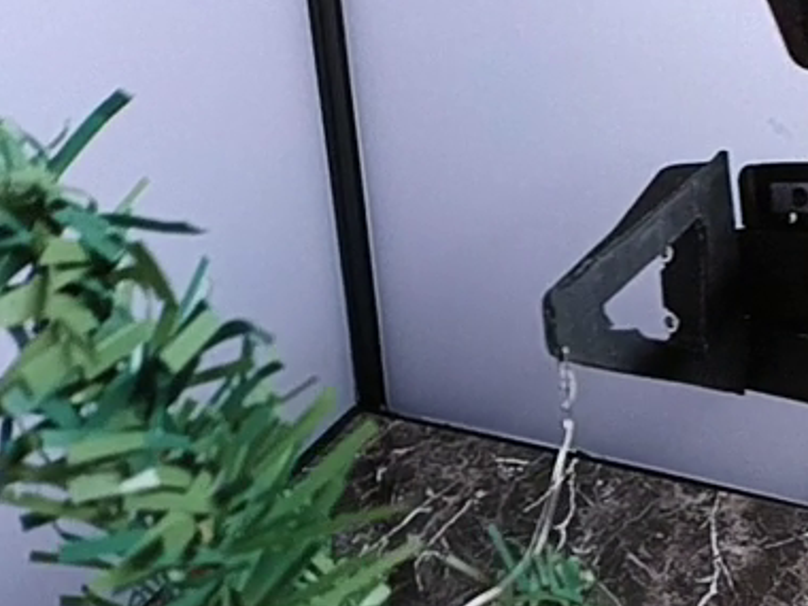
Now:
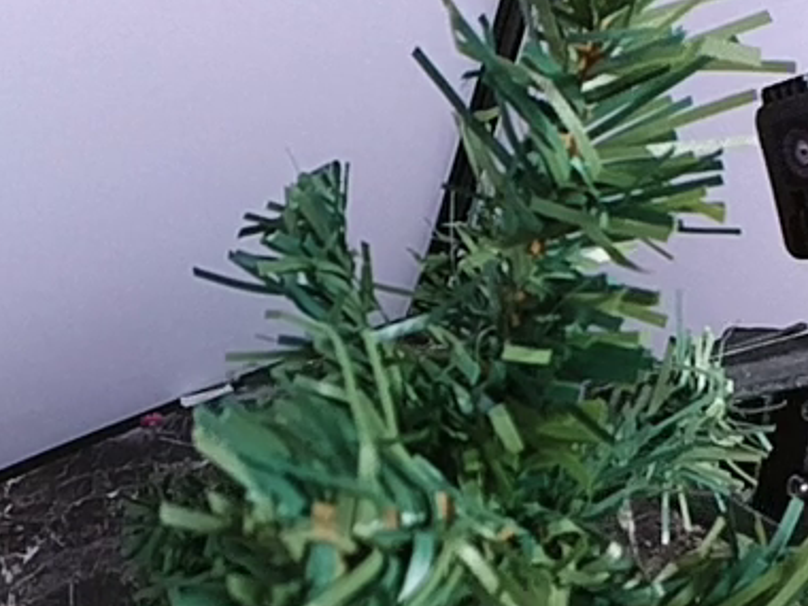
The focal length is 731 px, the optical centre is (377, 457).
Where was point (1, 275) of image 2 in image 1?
out of view
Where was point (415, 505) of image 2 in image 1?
moved
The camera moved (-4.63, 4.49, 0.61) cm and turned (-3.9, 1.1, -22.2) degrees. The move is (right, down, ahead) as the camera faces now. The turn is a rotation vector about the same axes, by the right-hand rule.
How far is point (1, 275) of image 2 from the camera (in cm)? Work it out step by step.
In image 1: out of view, so can't triangulate
Depth ~ 51.5 cm
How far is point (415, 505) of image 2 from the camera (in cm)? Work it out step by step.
In image 1: it moved, so can't triangulate
Depth ~ 6.8 cm
